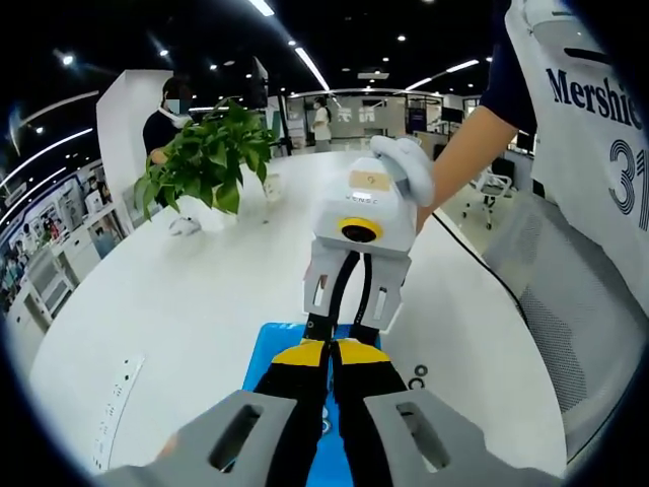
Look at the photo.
Q: Please estimate how far the surface at 432,75 lies from the surface at 289,67. In m, please. Number only.
A: 3.48
Q: Please estimate how far the surface at 255,315 lies from the surface at 156,286. In m, please. Number only.
A: 0.27
Q: Please estimate how far the surface at 306,123 lies from the surface at 492,177. In m, please. Number only.
A: 5.39
Q: I want to know how far the surface at 306,123 is from the camera. In m, please. Number only.
A: 5.56
Q: I'd like the distance from the camera to the surface at 432,75. In m, please. Number only.
A: 3.59
